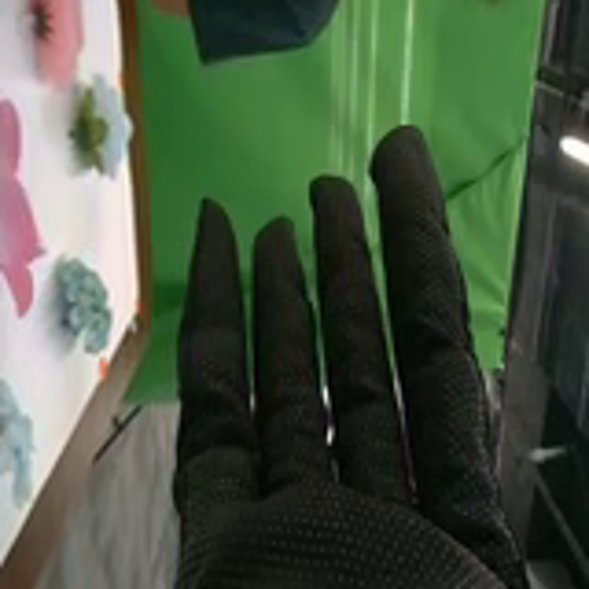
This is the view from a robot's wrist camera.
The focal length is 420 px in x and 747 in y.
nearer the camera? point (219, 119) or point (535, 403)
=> Point (219, 119)
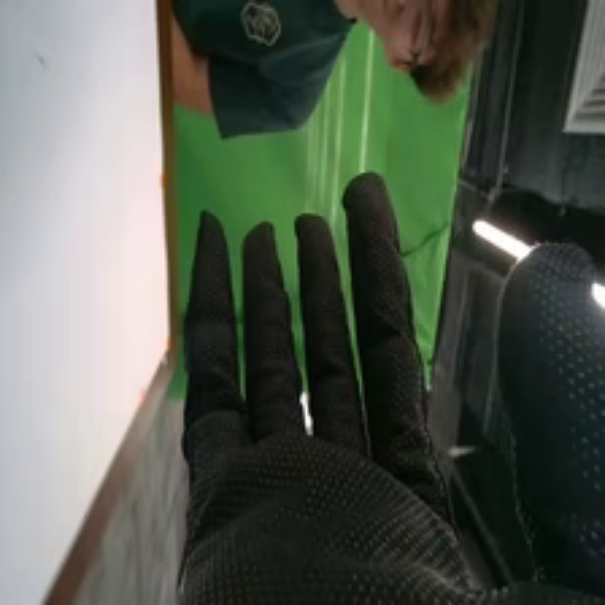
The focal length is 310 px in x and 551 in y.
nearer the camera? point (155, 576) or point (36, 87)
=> Point (36, 87)
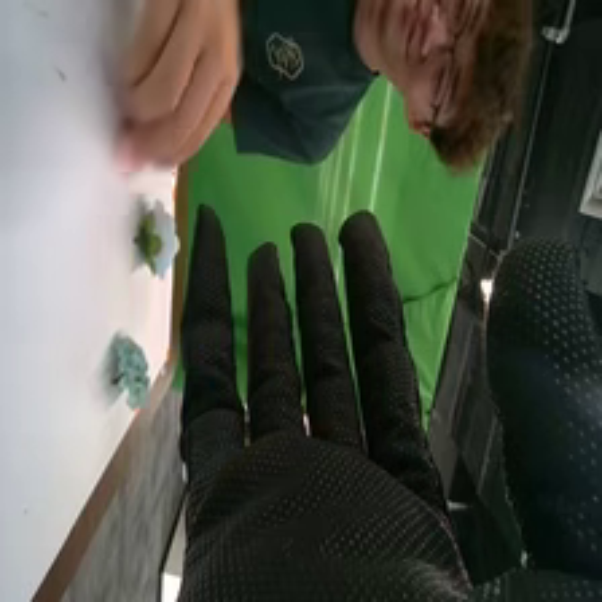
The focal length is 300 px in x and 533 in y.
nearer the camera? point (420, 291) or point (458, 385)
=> Point (420, 291)
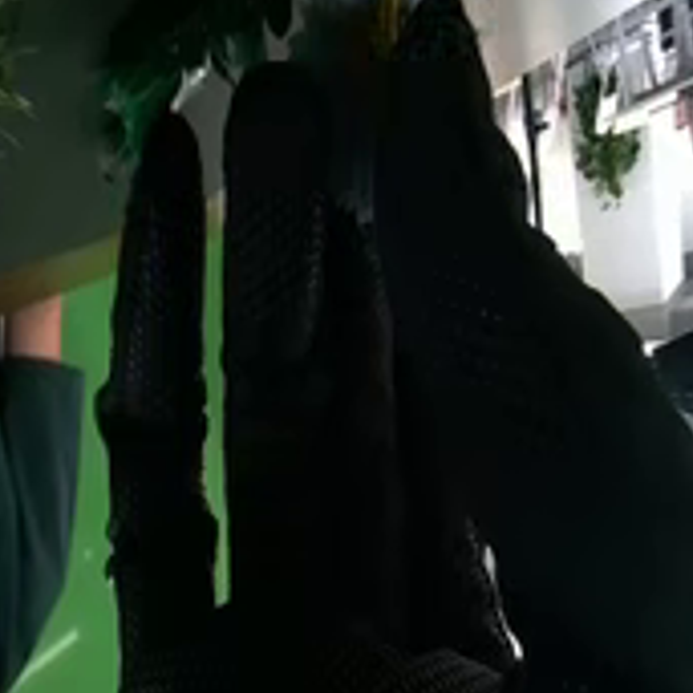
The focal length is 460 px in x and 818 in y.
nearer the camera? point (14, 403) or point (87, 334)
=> Point (14, 403)
